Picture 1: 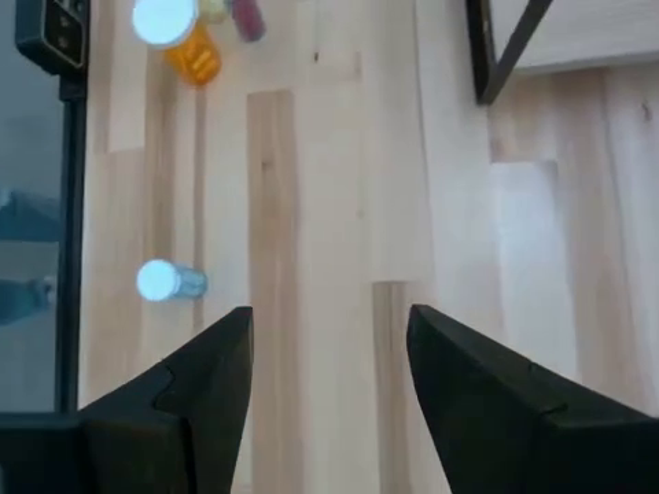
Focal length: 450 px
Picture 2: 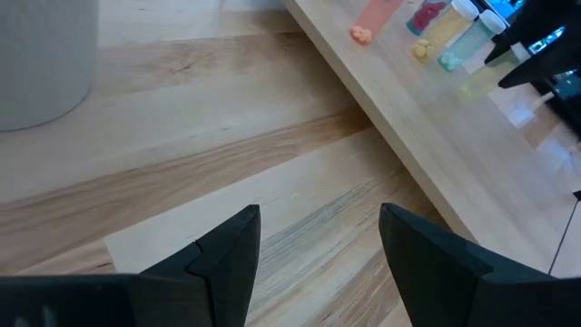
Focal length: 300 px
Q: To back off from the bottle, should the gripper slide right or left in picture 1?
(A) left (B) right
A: B
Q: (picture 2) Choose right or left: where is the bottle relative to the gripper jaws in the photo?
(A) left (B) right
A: B
